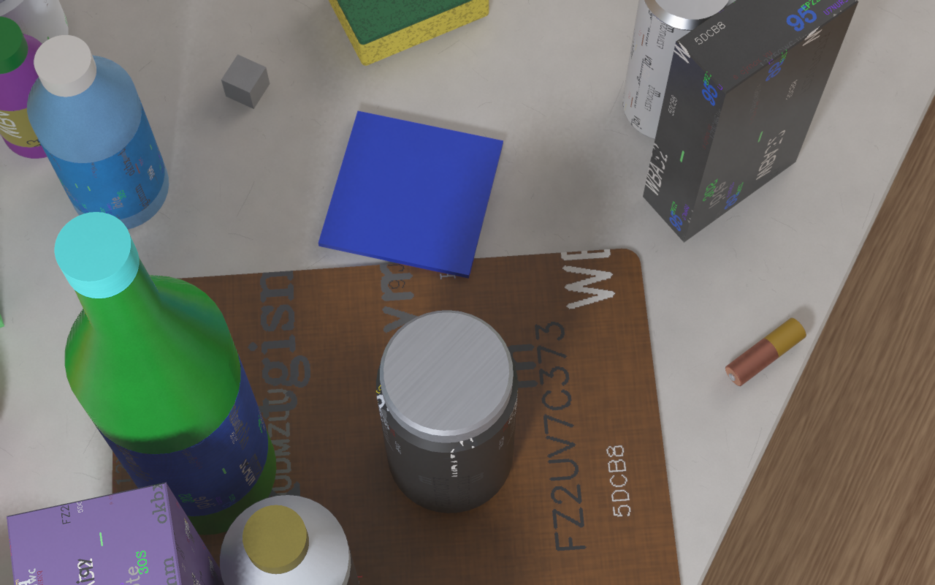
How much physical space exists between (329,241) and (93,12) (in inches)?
8.97

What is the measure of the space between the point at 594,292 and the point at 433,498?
166 mm

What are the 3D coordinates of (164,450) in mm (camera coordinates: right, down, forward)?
(-141, 73, 754)

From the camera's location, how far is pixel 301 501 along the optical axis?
2.626ft

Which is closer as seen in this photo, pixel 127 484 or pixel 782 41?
pixel 782 41

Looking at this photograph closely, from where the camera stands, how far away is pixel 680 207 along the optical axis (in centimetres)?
94.0

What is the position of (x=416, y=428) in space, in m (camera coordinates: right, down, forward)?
(-0.025, 0.066, 0.778)

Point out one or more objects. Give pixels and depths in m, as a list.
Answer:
- tile [411, 194]: 0.973 m

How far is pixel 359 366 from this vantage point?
935mm

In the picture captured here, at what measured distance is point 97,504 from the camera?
0.697m

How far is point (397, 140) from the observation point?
38.89 inches

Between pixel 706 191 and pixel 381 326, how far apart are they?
0.203m

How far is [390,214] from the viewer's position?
3.176ft

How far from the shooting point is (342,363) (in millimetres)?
936

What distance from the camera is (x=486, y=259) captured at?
962 millimetres

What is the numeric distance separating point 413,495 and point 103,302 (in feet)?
0.926

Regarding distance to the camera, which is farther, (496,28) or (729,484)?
(496,28)

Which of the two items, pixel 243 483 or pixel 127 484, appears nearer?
pixel 243 483
